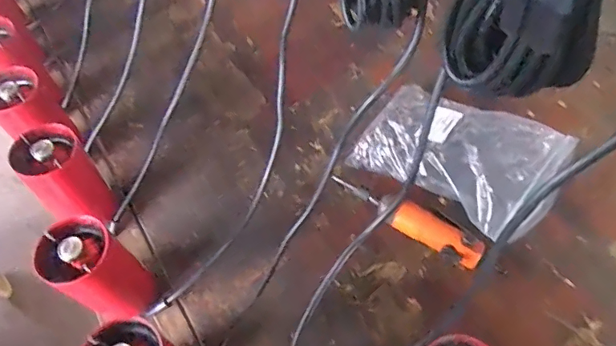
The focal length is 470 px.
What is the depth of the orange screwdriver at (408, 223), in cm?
63.3
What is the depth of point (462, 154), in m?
0.591
